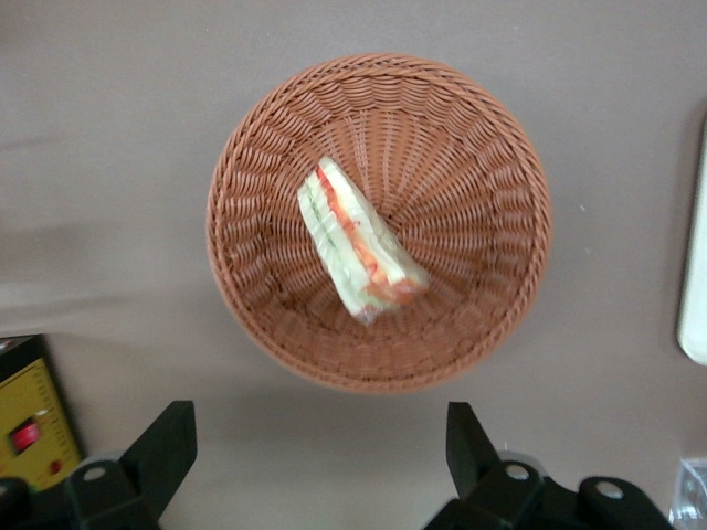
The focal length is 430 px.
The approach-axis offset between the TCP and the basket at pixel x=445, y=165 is 24.2cm.
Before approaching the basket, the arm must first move 9.4cm to the right and 10.9cm up.
